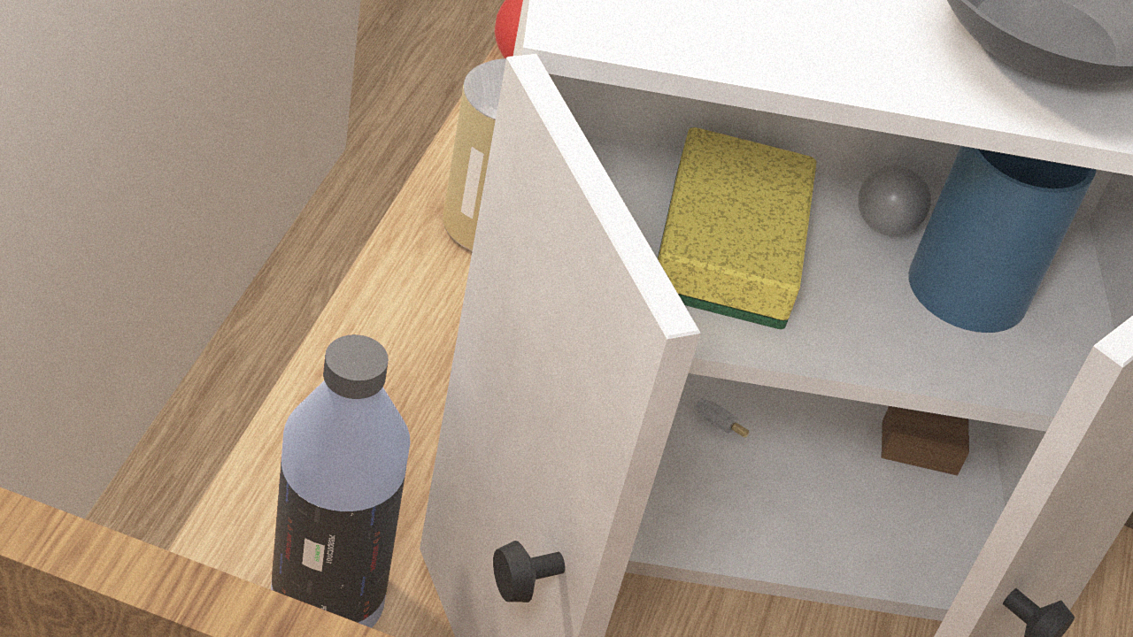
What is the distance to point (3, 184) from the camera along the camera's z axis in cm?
141.9

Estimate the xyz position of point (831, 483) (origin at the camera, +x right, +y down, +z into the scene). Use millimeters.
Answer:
(163, 101, 1065)

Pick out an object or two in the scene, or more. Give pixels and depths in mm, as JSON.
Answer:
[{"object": "mug", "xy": [994, 236], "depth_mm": 883}, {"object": "plug", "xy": [720, 417], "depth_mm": 1074}]

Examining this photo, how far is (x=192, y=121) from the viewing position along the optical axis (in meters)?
1.786

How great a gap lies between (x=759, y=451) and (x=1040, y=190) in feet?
0.931

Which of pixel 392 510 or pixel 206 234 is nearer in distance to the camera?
pixel 392 510

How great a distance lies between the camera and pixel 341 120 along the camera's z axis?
7.604 ft

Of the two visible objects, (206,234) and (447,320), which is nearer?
(447,320)

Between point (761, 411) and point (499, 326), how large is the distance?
13.15 inches

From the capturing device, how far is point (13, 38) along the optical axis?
1.351 metres

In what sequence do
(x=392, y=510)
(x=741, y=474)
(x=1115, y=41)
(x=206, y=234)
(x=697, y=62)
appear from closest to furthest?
1. (x=697, y=62)
2. (x=1115, y=41)
3. (x=392, y=510)
4. (x=741, y=474)
5. (x=206, y=234)

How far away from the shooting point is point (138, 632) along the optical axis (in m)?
0.469

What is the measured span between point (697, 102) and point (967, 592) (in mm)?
325

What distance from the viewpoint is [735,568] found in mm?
1005

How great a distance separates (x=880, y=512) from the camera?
1054 mm

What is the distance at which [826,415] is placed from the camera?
110.5 cm

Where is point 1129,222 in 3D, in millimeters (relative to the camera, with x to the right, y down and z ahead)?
(309, -53, 951)

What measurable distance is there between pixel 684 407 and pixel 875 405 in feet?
0.422
